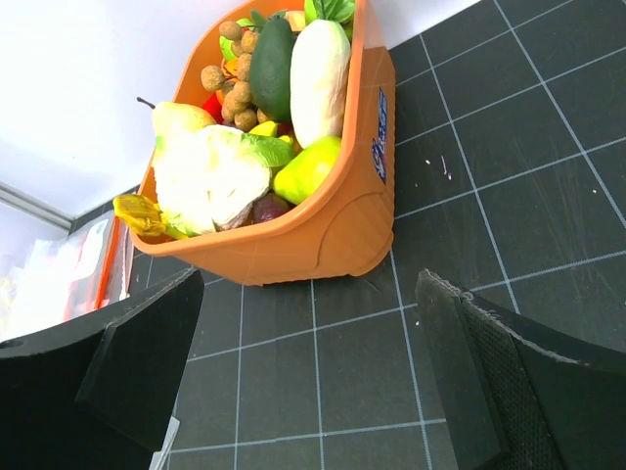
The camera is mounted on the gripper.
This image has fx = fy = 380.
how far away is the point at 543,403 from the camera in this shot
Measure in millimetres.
about 69 mm

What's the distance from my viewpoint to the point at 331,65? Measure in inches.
about 13.4 in

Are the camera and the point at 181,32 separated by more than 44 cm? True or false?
true

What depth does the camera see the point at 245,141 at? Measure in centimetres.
about 36.9 cm

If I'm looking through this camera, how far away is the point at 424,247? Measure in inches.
about 16.2 in

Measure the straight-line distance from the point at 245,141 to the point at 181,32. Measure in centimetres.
about 32.4 cm

